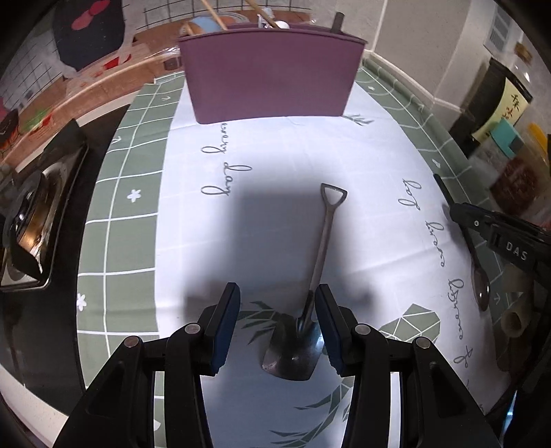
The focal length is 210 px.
the tablecloth at (275, 155) distance from viewpoint (centimetres) = 19
the purple utensil holder at (272, 75) depth from viewpoint (centimetres) = 17
how much farther point (396, 196) is than point (434, 326) (centimetres) = 5
lens-to-point (342, 105) distance (centimetres) = 21
point (371, 317) camera range (centimetres) = 13
farther one between point (220, 289) and point (122, 111) = point (122, 111)
